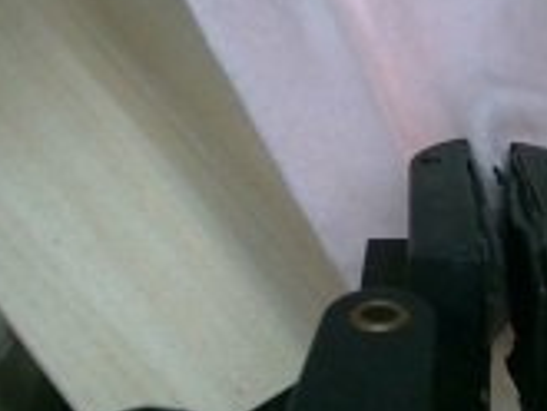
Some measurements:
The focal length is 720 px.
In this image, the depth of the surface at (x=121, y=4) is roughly 172 mm.
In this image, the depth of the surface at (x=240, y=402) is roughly 142 mm.
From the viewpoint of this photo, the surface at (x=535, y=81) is 95 mm away.
